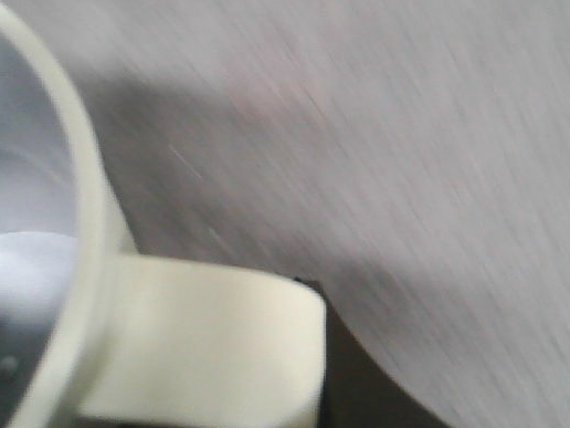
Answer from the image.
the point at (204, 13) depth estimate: 0.255 m
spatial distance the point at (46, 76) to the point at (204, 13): 0.195 m
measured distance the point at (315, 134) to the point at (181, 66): 0.069 m
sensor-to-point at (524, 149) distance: 0.235 m
